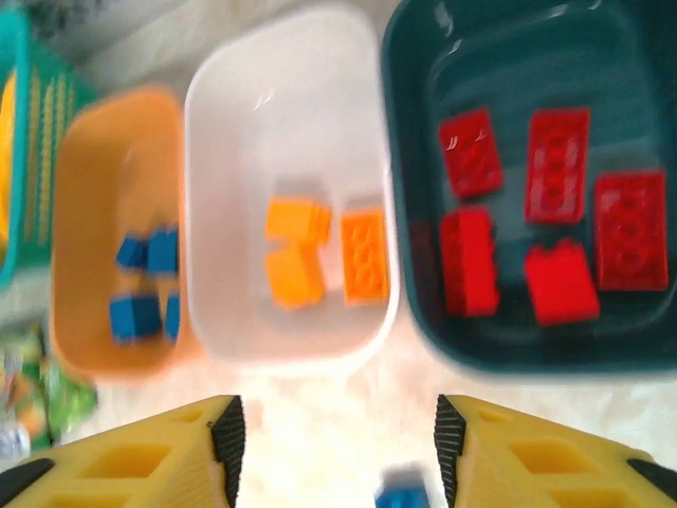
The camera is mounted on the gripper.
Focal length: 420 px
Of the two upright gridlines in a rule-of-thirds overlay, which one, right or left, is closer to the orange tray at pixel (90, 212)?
left

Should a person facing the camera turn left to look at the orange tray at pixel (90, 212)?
no

